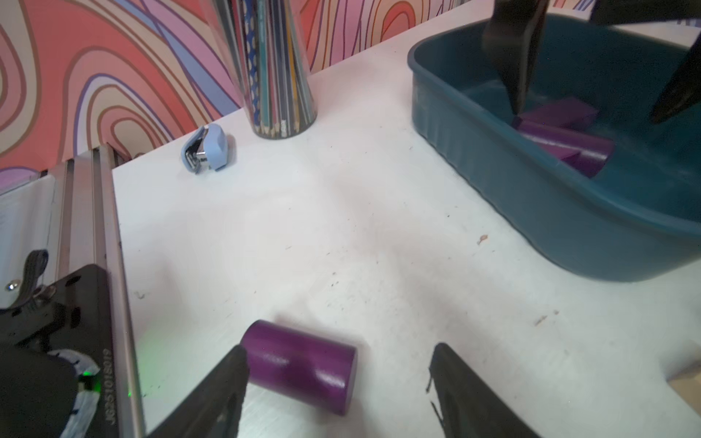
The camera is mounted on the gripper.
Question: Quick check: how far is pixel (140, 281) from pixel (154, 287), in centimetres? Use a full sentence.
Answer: The distance of pixel (140, 281) from pixel (154, 287) is about 1.7 centimetres.

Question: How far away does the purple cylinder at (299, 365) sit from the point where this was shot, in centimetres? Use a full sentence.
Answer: The camera sees the purple cylinder at (299, 365) at a depth of 12.3 centimetres.

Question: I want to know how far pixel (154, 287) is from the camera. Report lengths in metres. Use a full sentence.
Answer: Pixel (154, 287) appears at a camera distance of 0.197 metres.

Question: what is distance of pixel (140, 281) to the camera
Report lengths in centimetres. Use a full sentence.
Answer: In camera coordinates, pixel (140, 281) has a depth of 20.3 centimetres.

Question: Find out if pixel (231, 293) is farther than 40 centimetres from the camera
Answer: no

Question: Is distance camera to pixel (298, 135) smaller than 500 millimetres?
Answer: yes

